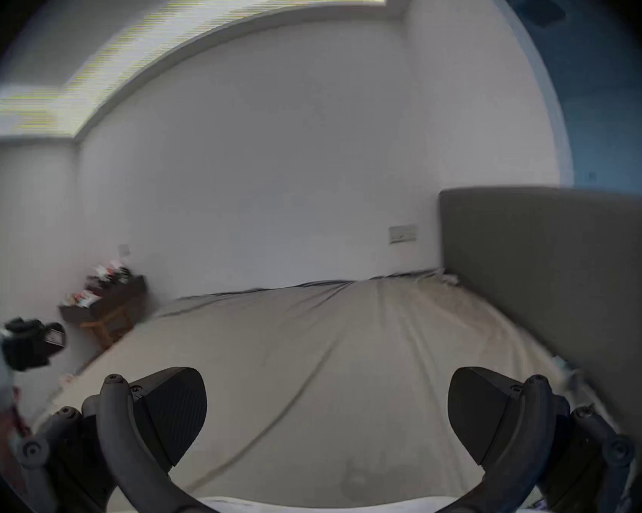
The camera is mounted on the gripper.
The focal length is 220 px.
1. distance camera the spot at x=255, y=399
About 19.6 inches from the camera.
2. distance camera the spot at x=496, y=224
About 25.4 inches from the camera.
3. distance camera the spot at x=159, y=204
About 49.5 inches from the camera.
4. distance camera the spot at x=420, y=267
About 50.6 inches from the camera.
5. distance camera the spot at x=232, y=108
About 42.4 inches from the camera.
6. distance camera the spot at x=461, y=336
About 22.7 inches from the camera.
